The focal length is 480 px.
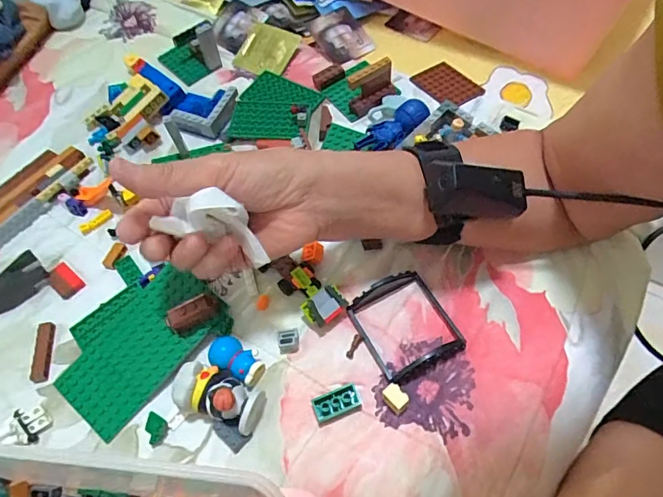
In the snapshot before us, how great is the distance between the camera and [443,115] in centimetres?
44.6

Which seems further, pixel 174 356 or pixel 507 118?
pixel 507 118

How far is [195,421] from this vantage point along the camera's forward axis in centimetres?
34.4

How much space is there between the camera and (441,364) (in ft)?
1.130

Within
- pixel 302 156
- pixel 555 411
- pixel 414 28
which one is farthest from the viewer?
pixel 414 28

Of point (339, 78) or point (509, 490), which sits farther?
point (339, 78)

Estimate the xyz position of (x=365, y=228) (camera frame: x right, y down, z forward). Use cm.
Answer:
(2.3, -1.4, 32.9)

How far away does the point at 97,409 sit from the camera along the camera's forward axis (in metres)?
0.348

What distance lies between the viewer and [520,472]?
1.014 ft

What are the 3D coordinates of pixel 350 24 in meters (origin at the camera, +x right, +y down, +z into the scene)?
(0.021, -0.256, 0.546)

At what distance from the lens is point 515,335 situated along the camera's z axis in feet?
1.172

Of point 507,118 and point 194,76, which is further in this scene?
point 194,76

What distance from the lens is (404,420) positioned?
1.074ft

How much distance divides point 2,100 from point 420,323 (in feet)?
1.728

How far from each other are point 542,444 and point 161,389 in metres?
0.269

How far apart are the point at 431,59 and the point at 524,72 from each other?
0.096m

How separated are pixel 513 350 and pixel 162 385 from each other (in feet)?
0.853

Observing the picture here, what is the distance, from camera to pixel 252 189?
28.9cm

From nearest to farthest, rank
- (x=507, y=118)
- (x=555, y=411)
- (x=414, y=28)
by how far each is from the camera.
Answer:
(x=555, y=411)
(x=507, y=118)
(x=414, y=28)

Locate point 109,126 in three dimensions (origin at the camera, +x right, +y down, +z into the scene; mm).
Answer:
(-238, -130, 510)

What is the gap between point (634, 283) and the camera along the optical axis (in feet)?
1.252

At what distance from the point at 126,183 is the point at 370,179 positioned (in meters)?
0.148
